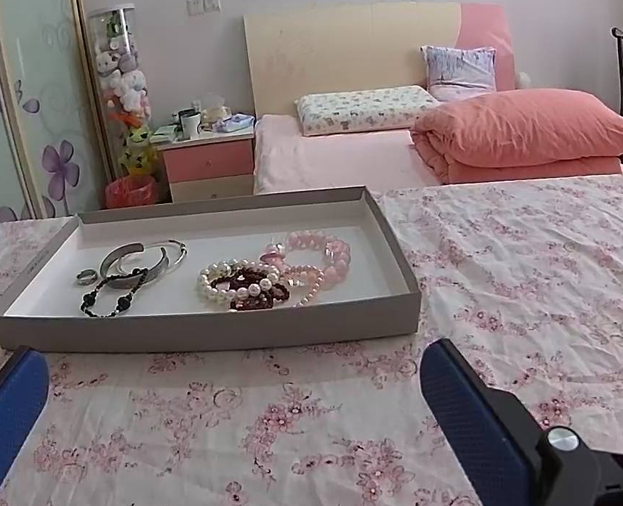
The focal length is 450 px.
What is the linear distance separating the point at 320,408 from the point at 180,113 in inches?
85.74

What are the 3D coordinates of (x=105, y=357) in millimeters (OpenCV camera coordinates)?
(-148, 79, 297)

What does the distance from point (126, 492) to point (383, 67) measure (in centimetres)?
235.0

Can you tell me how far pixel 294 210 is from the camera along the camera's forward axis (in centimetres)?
47.6

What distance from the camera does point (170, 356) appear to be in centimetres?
30.0

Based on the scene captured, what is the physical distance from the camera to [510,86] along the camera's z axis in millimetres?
2248

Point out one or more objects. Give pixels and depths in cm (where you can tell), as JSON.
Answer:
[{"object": "pink floral cloth", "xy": [564, 292], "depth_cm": 33.3}, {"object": "white pearl bracelet", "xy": [213, 284]}, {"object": "shallow grey tray", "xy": [208, 332], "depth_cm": 29.2}, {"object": "small ring", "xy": [86, 277]}, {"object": "black bead bracelet", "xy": [117, 295]}]

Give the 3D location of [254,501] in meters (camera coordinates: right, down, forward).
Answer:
(-0.024, 0.125, 0.200)

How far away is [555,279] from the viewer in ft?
1.154

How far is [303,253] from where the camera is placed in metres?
0.419

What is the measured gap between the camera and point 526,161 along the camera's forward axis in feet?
3.953

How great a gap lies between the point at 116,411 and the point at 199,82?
7.487 ft

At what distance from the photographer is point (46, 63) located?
1645mm

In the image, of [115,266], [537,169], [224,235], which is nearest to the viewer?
[115,266]

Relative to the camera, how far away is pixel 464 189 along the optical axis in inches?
21.30

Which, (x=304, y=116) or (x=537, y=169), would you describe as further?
(x=304, y=116)

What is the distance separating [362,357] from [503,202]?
31.0 centimetres

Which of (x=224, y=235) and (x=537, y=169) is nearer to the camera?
(x=224, y=235)
